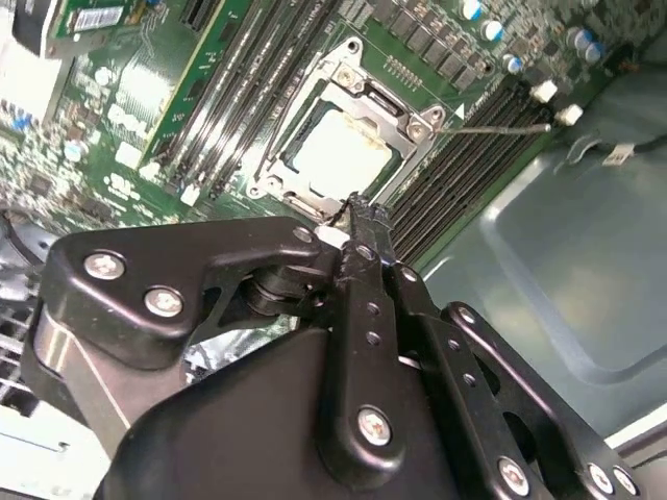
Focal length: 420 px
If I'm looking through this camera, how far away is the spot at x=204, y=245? Looks like 3.5 inches.
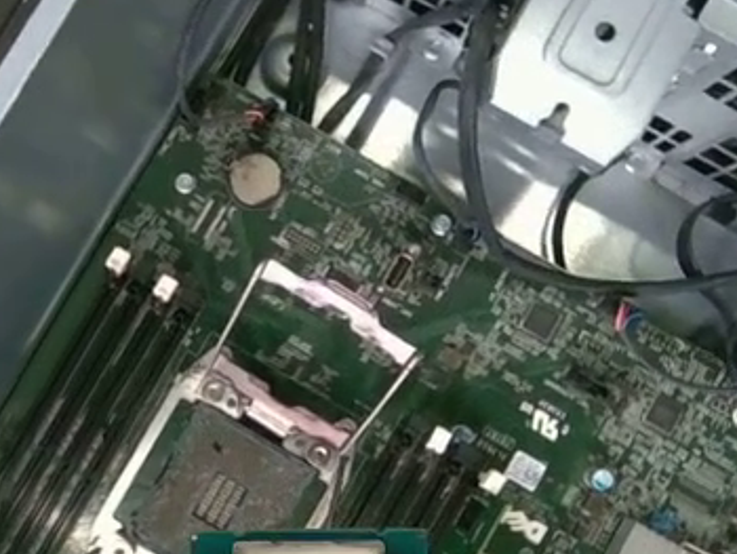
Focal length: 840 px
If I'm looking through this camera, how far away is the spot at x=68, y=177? Looks like 10.1 inches.
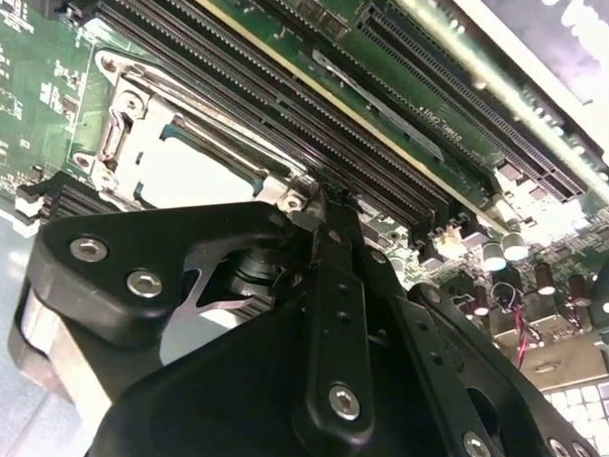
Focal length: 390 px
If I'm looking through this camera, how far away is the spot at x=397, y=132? Looks like 4.2 inches.
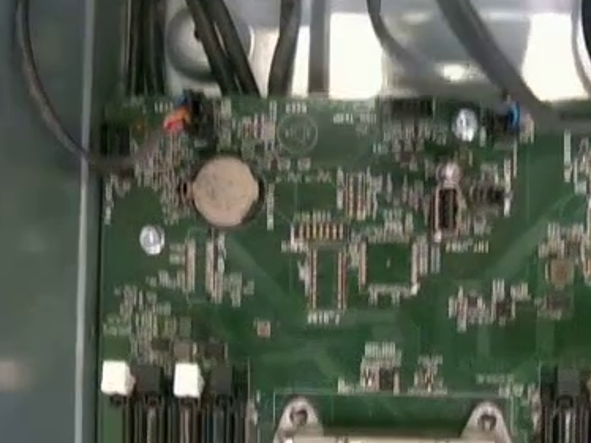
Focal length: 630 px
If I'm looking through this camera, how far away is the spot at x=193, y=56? Looks like 8.6 inches.
